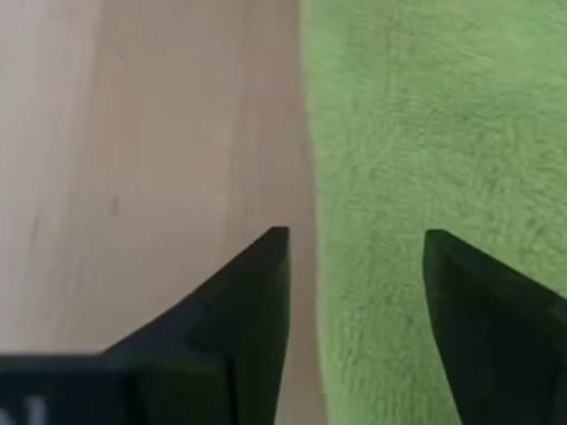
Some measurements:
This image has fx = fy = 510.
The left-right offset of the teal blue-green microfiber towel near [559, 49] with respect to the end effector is 5.8cm to the right.
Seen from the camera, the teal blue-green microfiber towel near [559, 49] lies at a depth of 14.1cm.
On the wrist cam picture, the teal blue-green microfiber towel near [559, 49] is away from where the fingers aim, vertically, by 4.0cm up.
